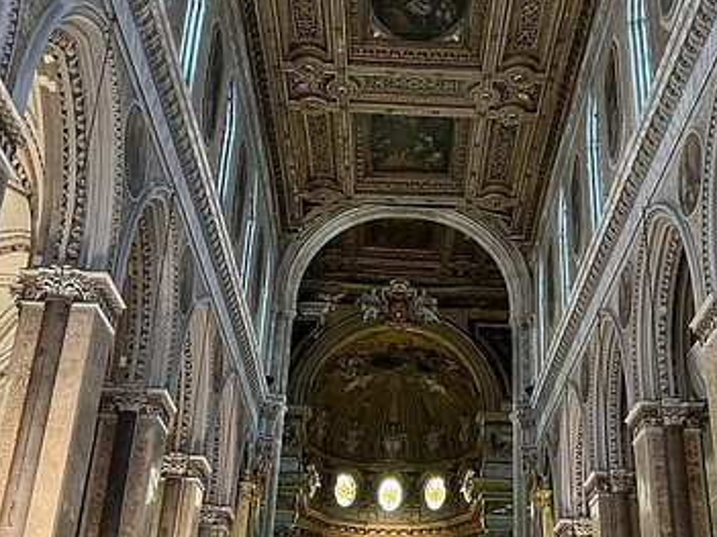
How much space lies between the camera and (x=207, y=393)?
696 inches

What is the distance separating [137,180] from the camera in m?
13.0

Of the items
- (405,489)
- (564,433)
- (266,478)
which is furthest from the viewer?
(405,489)

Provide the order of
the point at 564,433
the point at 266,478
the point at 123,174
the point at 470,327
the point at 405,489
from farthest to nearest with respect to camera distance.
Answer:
the point at 405,489 → the point at 470,327 → the point at 266,478 → the point at 564,433 → the point at 123,174

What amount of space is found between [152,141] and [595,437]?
27.0 ft

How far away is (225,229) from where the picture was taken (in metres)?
17.9

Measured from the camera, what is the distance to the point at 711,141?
11664mm

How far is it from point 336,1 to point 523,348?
377 inches

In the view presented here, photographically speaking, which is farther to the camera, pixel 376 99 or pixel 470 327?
pixel 470 327

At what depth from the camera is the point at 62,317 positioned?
11.4 metres

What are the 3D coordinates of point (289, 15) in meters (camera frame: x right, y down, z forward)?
(-1.25, -4.58, 20.40)

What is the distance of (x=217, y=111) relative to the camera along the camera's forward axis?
706 inches

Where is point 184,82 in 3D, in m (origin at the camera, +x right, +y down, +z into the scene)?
(-2.21, -2.38, 14.54)

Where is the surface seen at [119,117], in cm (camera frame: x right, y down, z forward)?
(-251, -160, 1204)

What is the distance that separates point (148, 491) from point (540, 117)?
1213cm

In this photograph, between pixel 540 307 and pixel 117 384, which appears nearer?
pixel 117 384

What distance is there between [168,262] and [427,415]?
2379cm

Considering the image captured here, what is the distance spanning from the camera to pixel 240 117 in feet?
66.8

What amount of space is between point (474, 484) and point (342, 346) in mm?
5503

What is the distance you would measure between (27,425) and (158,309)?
3.68 metres

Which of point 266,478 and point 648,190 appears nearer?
point 648,190

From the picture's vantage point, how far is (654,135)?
13.9 m

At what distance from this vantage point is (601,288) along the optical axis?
17169 mm
